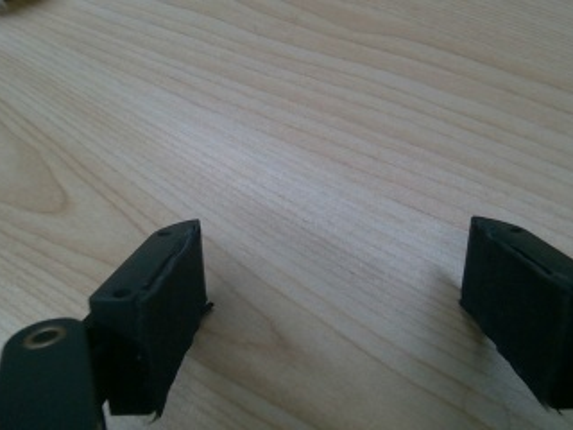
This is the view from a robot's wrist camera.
### is the camera less than 0.05 m away from pixel (459, 194)
No.

### Could you check if pixel (29, 142) is closer to the camera than 0.09 m?
No.

### Assess if pixel (369, 294) is at a larger distance from the camera than pixel (410, 108).
No.

### Of pixel (178, 326) and pixel (439, 119), which is a longer way from the camera?
Pixel (439, 119).

### How far into the scene is pixel (554, 262), counting from the camera, in m?
0.07 m.

